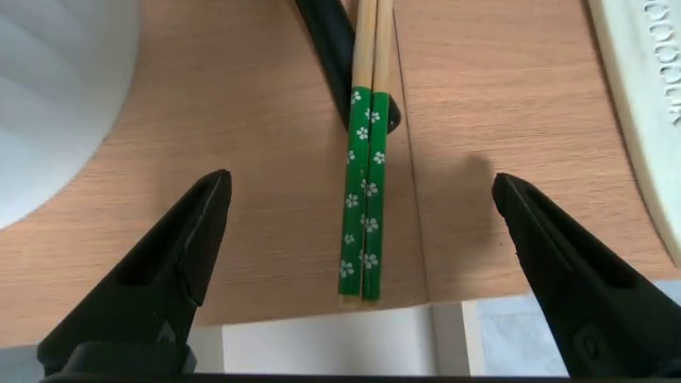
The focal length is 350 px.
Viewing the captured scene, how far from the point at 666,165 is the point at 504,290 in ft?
0.291

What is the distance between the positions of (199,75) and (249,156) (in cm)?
4.4

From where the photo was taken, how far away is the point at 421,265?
0.470 ft

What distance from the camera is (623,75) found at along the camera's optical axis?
0.510 ft

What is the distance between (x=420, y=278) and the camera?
14.2 centimetres

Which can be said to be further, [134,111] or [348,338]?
[348,338]

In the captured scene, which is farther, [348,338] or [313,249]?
[348,338]

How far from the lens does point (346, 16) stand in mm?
145

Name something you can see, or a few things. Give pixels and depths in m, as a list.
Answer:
- green-tipped chopsticks (362, 202): 0.121 m

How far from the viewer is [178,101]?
15.2 cm

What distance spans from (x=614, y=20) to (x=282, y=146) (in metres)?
0.164

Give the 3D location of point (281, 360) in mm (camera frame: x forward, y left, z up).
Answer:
(484, 81, -239)

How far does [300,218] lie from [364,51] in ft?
0.235

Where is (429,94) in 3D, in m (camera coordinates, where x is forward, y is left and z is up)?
(0.159, -0.041, 0.044)

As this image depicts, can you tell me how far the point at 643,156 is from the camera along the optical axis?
149mm

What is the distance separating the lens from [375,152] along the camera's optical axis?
0.127 meters

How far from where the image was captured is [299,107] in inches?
6.06
